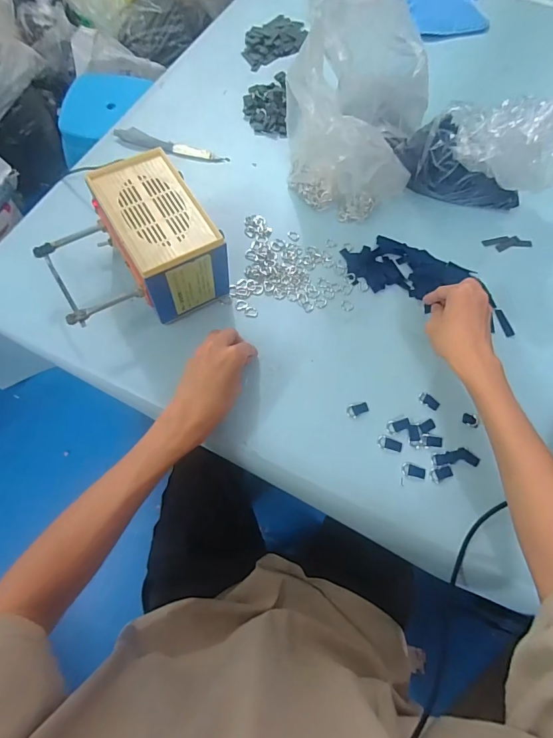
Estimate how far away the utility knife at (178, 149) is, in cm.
69.4
